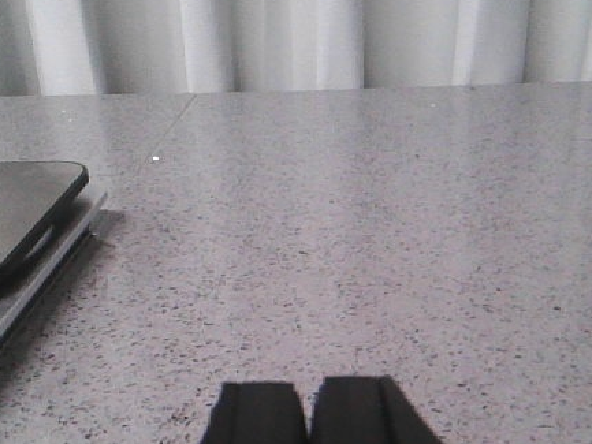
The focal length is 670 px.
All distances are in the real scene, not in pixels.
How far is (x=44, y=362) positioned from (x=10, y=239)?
61mm

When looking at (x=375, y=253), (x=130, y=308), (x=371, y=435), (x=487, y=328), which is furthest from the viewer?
(x=375, y=253)

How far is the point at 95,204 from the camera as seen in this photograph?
37.2 cm

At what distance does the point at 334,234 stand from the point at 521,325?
121 mm

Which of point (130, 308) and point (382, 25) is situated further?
point (382, 25)

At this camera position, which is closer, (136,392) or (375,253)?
(136,392)

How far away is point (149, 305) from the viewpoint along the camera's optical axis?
12.31 inches

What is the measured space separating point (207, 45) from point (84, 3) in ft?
0.408

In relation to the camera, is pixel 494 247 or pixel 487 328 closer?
pixel 487 328

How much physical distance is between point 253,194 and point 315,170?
0.057m

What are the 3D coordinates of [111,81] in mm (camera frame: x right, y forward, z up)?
(-194, 714, 147)

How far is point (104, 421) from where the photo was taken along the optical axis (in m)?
0.241

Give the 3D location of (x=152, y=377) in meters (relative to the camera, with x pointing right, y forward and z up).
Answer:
(-0.056, 0.262, -0.061)

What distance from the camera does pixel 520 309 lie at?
11.76 inches

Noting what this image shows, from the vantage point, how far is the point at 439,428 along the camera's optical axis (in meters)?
0.231

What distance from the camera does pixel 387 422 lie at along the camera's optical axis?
0.307ft

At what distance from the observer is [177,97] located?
672mm

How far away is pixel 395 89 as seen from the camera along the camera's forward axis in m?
0.671

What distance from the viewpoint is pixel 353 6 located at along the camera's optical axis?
25.95 inches

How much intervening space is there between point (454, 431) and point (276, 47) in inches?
21.33

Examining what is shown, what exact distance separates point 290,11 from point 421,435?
2.114ft

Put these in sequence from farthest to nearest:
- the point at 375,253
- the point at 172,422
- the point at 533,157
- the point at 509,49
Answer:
the point at 509,49 → the point at 533,157 → the point at 375,253 → the point at 172,422

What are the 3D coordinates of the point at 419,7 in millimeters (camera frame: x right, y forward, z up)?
(122, 679, 212)
